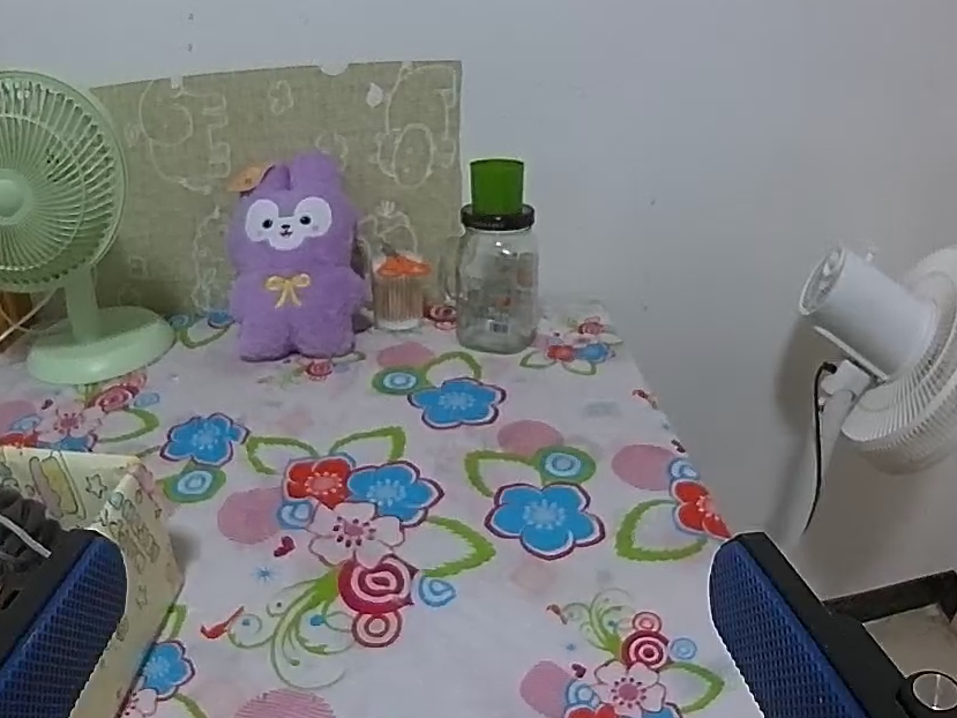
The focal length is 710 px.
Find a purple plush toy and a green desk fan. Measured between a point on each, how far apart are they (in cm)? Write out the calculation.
Purple plush toy: at (296, 297), depth ≈ 69.5 cm
Green desk fan: at (20, 171), depth ≈ 54.8 cm
Difference across the image ≈ 25.6 cm
Depth difference = 69.5 - 54.8 = 14.7 cm
Distance = sqrt(difference across the image^2 + depth difference^2) = sqrt(25.6^2 + 14.7^2) = 29.5 cm
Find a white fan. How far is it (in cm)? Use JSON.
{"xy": [931, 343], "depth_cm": 64.5}
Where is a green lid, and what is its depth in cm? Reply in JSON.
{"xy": [494, 177], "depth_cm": 65.3}
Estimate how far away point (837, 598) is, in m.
1.10
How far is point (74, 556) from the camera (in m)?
0.10
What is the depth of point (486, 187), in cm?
66.0
